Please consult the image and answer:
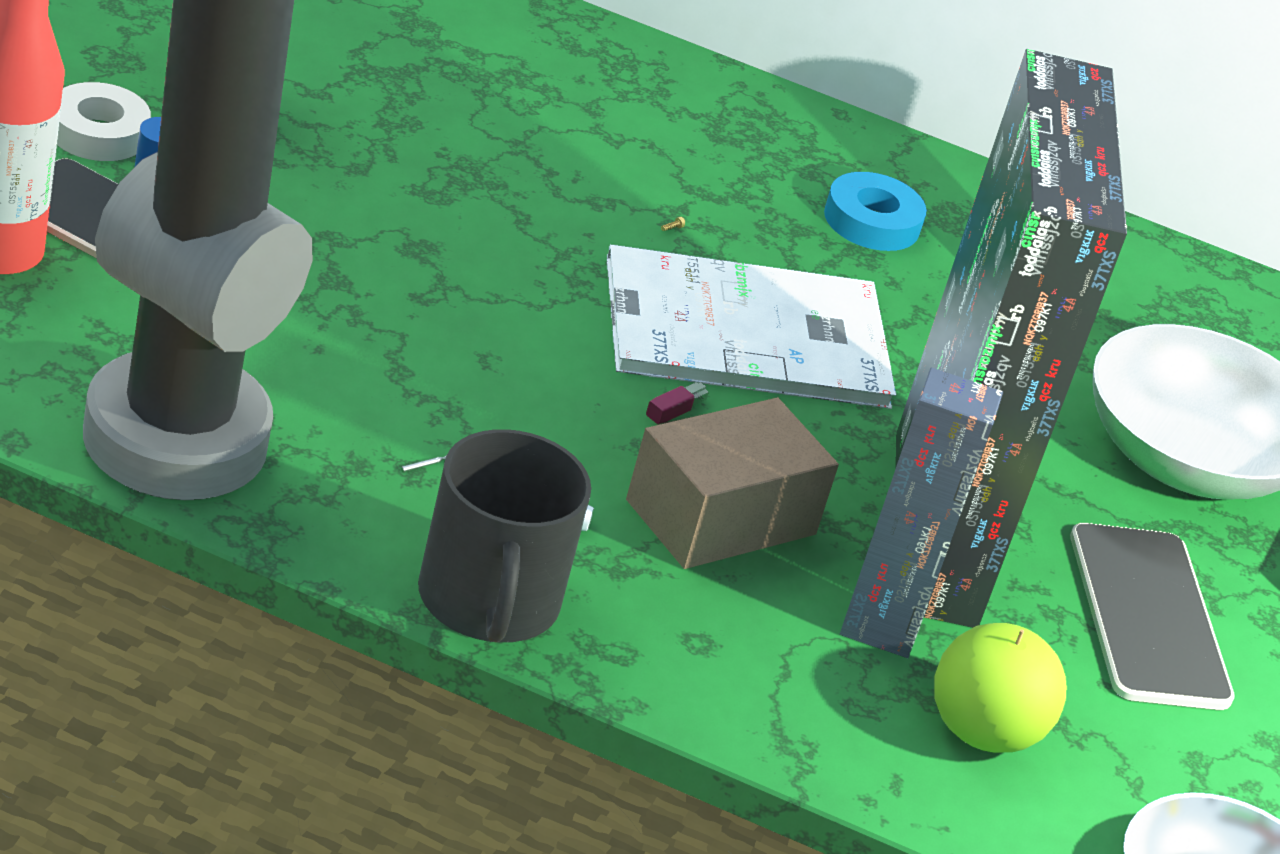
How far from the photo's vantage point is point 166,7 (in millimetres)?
2252

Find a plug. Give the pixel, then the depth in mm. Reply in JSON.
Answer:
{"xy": [676, 402], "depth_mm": 1984}

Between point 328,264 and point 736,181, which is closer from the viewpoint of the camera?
point 328,264

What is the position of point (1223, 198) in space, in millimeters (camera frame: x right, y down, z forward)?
(435, -170, 2279)

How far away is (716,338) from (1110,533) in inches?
11.52

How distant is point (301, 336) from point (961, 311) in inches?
16.88

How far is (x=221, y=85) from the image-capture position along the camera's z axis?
166.5 centimetres

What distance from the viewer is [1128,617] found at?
1918 millimetres

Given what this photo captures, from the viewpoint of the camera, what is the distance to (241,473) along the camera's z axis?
183.4cm

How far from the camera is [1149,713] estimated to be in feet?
6.110

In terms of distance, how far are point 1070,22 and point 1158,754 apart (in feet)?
2.115

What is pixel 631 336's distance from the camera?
2033 millimetres

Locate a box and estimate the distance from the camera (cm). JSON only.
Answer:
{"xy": [921, 511], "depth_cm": 179.0}

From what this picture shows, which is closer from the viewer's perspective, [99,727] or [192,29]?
[192,29]

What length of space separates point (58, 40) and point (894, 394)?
65.5 centimetres

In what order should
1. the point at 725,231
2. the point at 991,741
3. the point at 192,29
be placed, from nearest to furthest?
1. the point at 192,29
2. the point at 991,741
3. the point at 725,231

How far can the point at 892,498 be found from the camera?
179.0cm

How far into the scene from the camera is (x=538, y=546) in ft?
5.729

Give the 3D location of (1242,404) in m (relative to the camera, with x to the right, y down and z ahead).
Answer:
(0.416, -0.016, 2.114)
